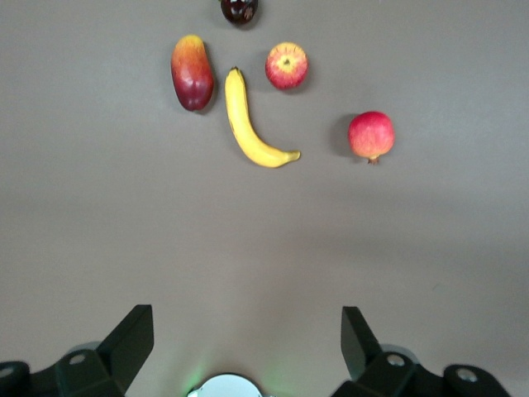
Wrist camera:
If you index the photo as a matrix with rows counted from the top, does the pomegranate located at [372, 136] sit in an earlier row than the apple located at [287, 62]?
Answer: no
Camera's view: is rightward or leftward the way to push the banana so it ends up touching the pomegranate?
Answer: rightward
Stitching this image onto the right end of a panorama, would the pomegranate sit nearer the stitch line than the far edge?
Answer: no
